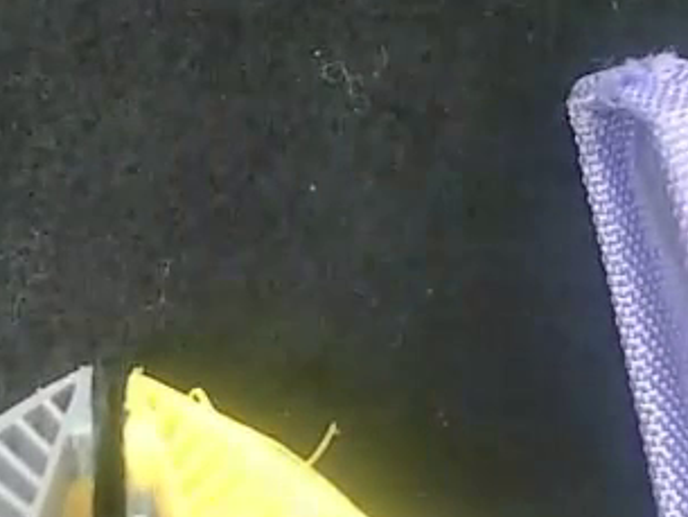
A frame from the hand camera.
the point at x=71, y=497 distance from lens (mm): 108
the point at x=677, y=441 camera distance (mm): 141
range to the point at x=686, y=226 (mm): 124
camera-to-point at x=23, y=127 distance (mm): 130
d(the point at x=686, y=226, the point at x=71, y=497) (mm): 76
